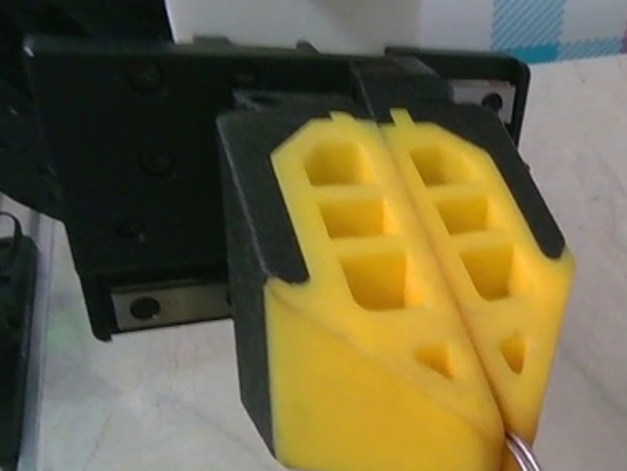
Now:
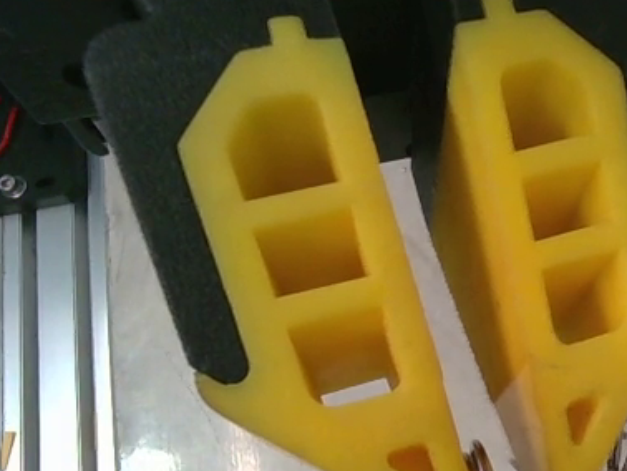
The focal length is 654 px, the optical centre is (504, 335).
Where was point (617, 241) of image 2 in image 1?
moved
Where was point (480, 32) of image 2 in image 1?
moved
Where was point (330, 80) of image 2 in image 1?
moved
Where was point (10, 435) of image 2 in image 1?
out of view
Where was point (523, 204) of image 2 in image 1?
moved
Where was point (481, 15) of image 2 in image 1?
moved
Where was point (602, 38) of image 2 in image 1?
moved
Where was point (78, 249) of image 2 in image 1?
out of view
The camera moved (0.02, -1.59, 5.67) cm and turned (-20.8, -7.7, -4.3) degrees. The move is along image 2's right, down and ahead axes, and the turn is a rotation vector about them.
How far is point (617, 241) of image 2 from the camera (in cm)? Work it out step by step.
Same point in image 1: it moved, so can't triangulate
Estimated depth ≈ 8.1 cm
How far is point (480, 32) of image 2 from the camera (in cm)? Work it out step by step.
Same point in image 1: it moved, so can't triangulate
Estimated depth ≈ 7.5 cm
